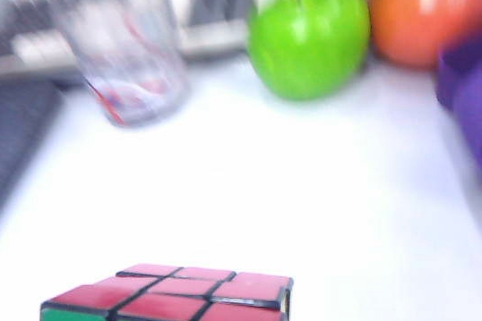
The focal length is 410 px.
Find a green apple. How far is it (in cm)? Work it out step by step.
Position in the image: (309, 35)
Edge pixels: (248, 40), (367, 40)
Apparent span = 367 - 248 = 119 px
Actual span ~ 7.8 cm
Distance from the camera = focal length * actual span / apparent span = 410 * 7.8 / 119 = 26.9 cm
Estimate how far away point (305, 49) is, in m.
0.260
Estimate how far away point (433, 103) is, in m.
0.274
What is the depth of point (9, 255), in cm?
25.8
